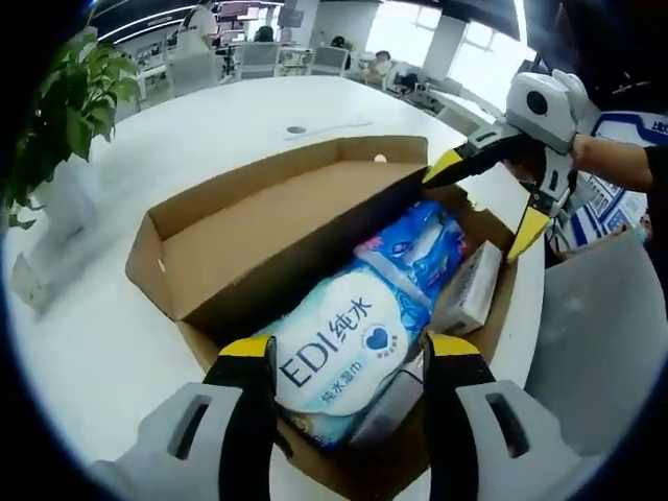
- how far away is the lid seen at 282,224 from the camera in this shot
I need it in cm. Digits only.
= 16.4
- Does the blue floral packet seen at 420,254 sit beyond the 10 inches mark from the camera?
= No.
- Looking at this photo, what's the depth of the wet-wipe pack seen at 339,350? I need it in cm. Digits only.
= 12.6
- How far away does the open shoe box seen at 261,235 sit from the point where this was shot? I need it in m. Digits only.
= 0.154
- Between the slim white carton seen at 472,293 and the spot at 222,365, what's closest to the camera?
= spot at 222,365
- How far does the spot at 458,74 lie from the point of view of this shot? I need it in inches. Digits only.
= 127.8
